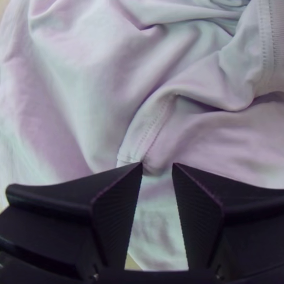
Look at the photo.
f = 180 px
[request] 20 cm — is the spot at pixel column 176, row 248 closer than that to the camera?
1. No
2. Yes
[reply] 2
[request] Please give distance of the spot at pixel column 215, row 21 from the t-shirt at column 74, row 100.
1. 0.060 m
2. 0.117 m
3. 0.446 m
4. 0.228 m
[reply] 2
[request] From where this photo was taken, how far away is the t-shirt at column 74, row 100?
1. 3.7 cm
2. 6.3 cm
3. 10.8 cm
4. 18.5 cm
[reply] 3
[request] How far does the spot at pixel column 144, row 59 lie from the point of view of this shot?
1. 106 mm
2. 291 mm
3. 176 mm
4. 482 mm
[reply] 1
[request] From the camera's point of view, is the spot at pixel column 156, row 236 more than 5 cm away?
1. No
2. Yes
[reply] 2
